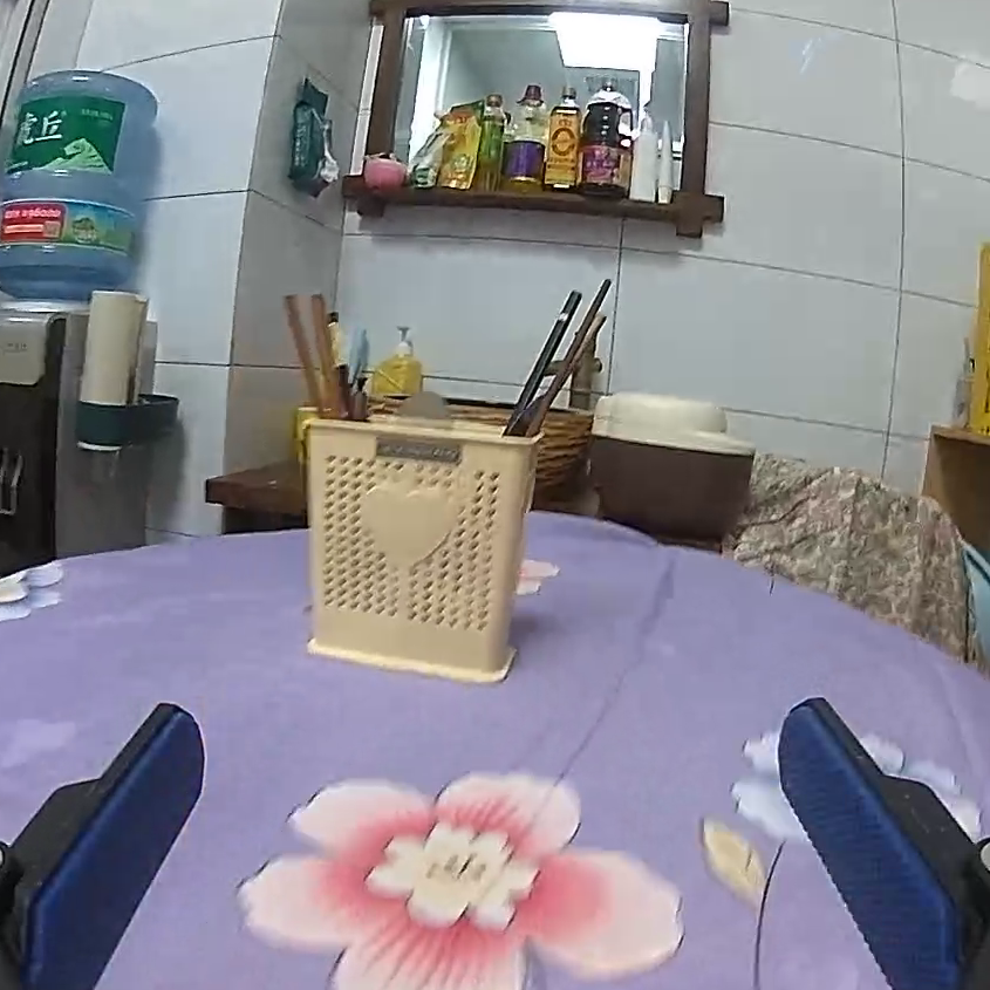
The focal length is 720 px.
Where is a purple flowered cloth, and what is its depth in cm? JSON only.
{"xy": [511, 974], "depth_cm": 20.6}
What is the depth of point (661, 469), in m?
0.928
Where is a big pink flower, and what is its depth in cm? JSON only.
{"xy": [432, 900], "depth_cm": 24.3}
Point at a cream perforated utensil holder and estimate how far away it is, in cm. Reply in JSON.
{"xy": [414, 509], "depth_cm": 43.3}
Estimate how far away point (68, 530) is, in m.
0.983
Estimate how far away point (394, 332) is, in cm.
147.7
